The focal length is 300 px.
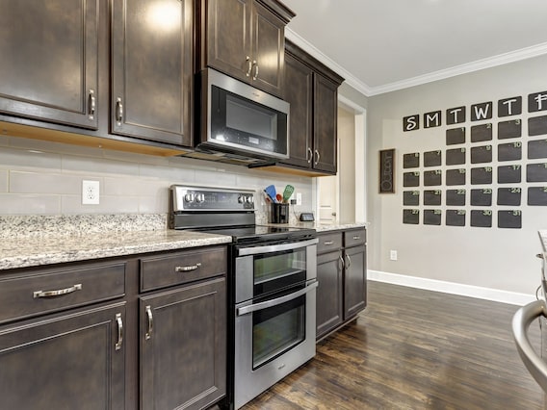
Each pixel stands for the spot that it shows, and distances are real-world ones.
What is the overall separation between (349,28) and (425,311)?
9.26 feet

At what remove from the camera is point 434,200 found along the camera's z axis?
380 centimetres

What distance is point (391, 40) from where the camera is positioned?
305 cm

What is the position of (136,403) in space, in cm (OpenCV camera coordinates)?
(-54, 78, 117)

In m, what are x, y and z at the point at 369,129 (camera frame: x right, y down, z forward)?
(1.36, -1.08, 4.37)

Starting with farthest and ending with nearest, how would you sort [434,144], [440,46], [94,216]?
[434,144], [440,46], [94,216]

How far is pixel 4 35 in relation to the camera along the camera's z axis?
1053 millimetres

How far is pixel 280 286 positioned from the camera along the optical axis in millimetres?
1759

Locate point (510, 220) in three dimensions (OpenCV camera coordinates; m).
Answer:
(2.52, 0.17, 3.33)

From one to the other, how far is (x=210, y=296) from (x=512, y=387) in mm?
1866

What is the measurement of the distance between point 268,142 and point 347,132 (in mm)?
2873

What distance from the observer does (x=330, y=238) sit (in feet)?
7.60

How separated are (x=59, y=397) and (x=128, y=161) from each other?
117 cm

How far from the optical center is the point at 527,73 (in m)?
3.29

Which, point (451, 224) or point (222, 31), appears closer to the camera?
point (222, 31)

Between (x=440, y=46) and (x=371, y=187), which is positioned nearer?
(x=440, y=46)

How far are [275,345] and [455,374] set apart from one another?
117 centimetres

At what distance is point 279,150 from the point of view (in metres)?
2.16

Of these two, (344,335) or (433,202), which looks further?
(433,202)

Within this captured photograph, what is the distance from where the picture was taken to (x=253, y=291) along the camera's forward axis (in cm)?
159

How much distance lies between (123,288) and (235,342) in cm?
65

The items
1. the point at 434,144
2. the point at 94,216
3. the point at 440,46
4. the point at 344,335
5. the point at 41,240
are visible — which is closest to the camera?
the point at 41,240

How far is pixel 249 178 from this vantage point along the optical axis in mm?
2498
